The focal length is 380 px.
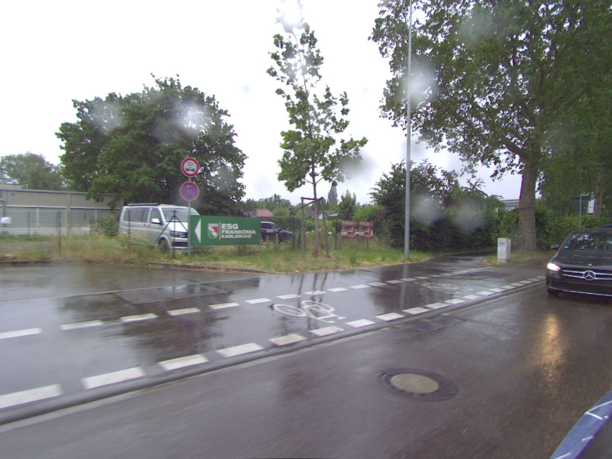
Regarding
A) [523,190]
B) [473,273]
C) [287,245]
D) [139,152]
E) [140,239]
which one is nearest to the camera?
[473,273]

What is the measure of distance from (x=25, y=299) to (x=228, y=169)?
3469 centimetres

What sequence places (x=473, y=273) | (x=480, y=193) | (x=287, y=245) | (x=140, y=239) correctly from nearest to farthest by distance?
(x=473, y=273) < (x=140, y=239) < (x=287, y=245) < (x=480, y=193)

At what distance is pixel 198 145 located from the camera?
43.2 metres

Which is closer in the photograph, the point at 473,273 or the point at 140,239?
the point at 473,273

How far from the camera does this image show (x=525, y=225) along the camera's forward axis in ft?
64.7

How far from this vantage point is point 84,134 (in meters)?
42.5

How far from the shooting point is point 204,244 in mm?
12728

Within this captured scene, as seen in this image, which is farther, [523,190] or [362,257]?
[523,190]

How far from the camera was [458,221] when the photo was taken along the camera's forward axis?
24.0 m

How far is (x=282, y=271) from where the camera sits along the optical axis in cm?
1029

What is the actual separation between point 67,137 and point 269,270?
46375 millimetres

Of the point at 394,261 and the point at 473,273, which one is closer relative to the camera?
the point at 473,273

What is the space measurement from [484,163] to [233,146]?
27233 millimetres

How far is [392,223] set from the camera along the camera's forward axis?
815 inches

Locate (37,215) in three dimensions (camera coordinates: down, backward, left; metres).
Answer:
(-1.21, -33.16, 24.01)

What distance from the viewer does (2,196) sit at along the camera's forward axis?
102 ft

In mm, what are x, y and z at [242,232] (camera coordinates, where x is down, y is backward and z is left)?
(113, -13745, 2306)

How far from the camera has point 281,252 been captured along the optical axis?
14741 mm

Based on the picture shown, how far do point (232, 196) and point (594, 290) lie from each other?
114ft

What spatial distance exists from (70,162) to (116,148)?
1547 cm

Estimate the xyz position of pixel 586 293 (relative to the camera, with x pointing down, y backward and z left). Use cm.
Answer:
(128, -811, -583)

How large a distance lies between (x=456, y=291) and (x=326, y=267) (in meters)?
3.85
